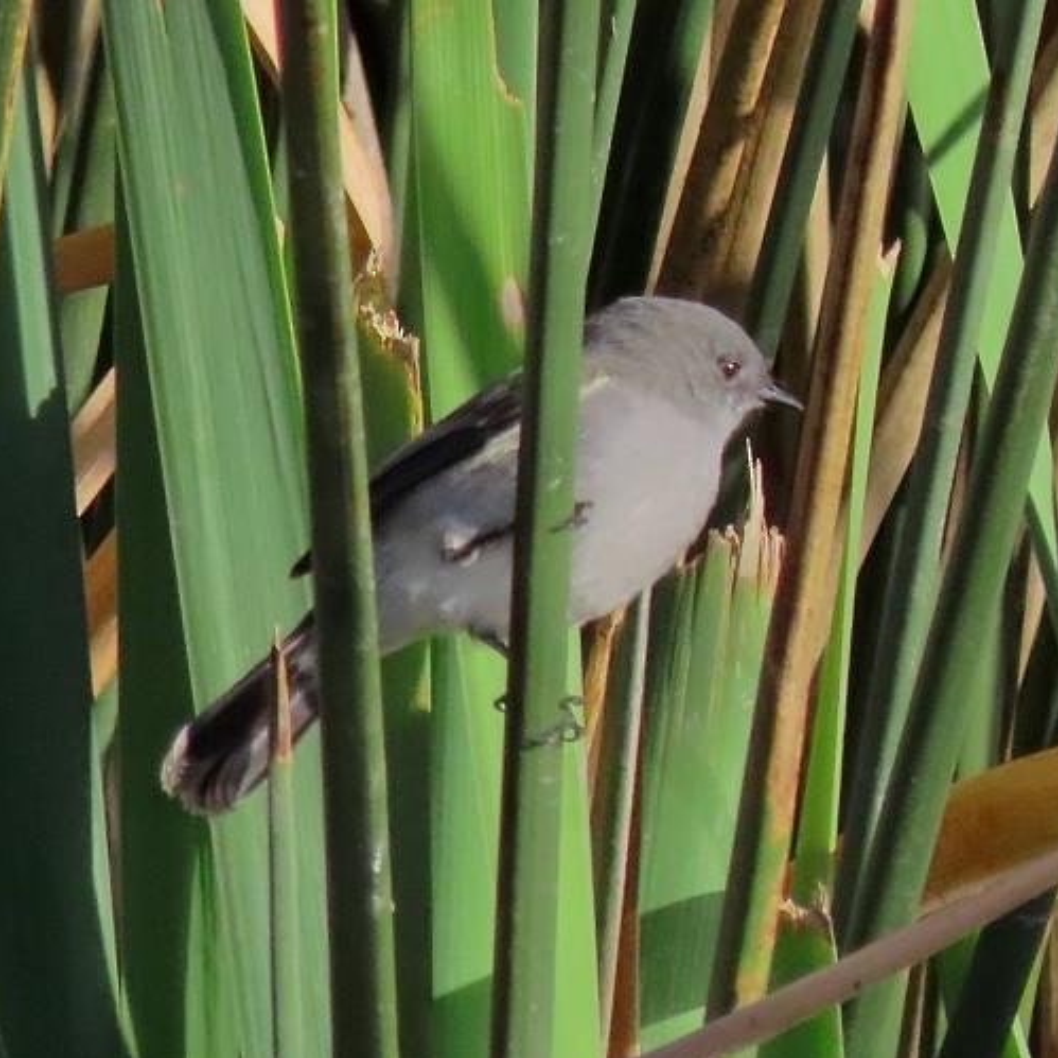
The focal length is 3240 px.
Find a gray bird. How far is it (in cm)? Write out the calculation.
Pixel: (473, 514)
Edges: (162, 781), (747, 342)
Span in the image = sqrt((747 - 162)^2 + (781 - 342)^2) = 731 px
True span ≈ 11.3 cm
Distance from the camera = focal length * true span / span in the image = 3240 * 11.3 / 731 = 50.1 cm
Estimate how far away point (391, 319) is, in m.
0.404
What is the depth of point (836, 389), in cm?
37.9
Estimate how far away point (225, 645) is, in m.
0.377
